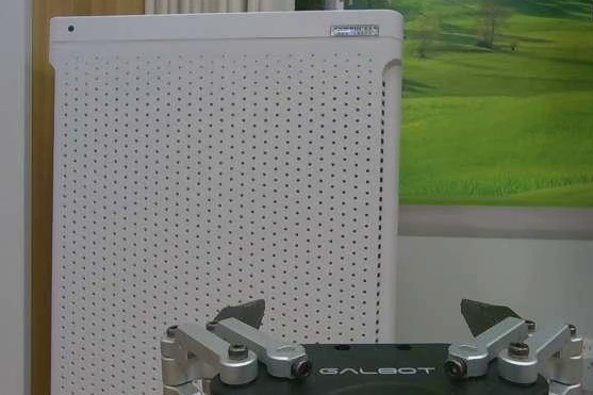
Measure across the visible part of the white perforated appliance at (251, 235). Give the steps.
True size: about 53.0 cm
Edge pixels: (54, 236), (395, 235)
Size in the image = sqrt((395 - 54)^2 + (236 - 235)^2) = 341 px
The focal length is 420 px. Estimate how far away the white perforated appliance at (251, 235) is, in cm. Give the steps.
Depth = focal length * true size / size in the image = 420 * 53.0 / 341 = 65.3 cm
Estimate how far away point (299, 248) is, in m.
0.61
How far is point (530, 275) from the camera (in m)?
1.08
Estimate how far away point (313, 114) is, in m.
0.61
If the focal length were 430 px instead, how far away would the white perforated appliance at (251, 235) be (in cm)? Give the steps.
Depth = focal length * true size / size in the image = 430 * 53.0 / 341 = 66.8 cm
